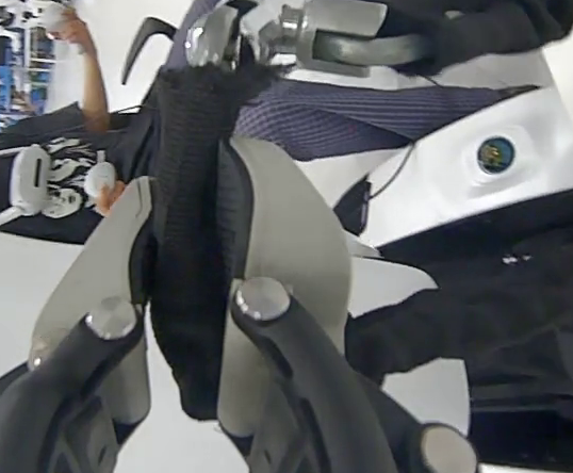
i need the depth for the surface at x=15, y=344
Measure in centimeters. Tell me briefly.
The estimated depth of the surface at x=15, y=344 from the camera is 24.1cm.
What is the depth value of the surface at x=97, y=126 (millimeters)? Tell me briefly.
The camera is separated from the surface at x=97, y=126 by 1293mm.
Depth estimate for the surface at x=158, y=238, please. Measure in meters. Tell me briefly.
The depth of the surface at x=158, y=238 is 0.102m.
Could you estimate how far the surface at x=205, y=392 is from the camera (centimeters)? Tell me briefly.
The surface at x=205, y=392 appears at a camera distance of 11.0cm.
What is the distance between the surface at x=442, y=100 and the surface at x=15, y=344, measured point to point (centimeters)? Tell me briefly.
The real-world distance between the surface at x=442, y=100 and the surface at x=15, y=344 is approximately 86.6cm.
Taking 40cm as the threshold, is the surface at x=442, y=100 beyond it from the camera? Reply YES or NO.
YES
